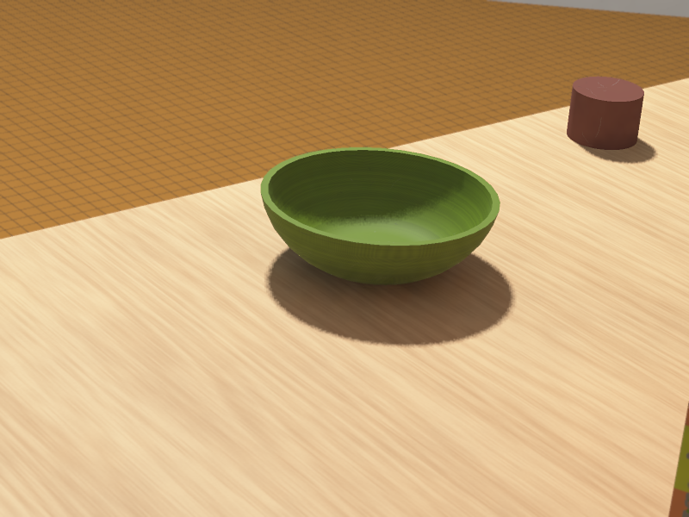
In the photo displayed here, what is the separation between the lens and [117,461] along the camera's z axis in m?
0.552

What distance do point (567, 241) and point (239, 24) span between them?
8.868ft

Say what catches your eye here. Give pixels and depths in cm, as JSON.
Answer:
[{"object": "cylinder", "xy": [605, 113], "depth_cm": 81.2}]

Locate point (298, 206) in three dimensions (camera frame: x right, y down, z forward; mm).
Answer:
(-19, -21, 705)

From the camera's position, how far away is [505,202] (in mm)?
756

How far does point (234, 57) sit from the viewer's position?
3.201 m

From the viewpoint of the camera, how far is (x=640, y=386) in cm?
61.8

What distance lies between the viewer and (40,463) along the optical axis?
0.548 metres

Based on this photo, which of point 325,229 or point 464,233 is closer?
point 464,233

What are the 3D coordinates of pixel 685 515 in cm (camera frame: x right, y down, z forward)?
(8.7, 6.5, 44.0)

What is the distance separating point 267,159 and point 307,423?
2206 mm

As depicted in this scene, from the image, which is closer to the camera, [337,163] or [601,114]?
[337,163]

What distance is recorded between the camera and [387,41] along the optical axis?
3.338 meters

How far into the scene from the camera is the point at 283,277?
0.677 meters

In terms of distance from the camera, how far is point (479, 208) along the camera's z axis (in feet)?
2.283

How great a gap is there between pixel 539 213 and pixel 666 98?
0.571ft

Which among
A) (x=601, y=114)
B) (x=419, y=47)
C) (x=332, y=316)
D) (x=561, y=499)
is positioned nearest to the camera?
(x=561, y=499)

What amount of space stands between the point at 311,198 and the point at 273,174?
1.02 inches
